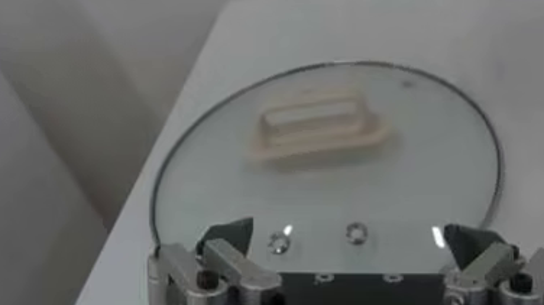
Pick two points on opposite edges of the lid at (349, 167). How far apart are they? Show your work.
Real size ≈ 28.1 cm
Endpoints: (162, 167), (501, 167)
Size in pixels = 501 − 162 = 339 px
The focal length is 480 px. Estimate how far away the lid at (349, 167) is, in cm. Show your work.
Depth = focal length × real size ÷ size in pixels = 480 × 28.1 ÷ 339 = 39.8 cm
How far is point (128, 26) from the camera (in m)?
0.72
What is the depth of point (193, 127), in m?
0.46
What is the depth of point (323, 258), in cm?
31.6
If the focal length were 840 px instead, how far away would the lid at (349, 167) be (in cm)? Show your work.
Depth = focal length × real size ÷ size in pixels = 840 × 28.1 ÷ 339 = 69.6 cm
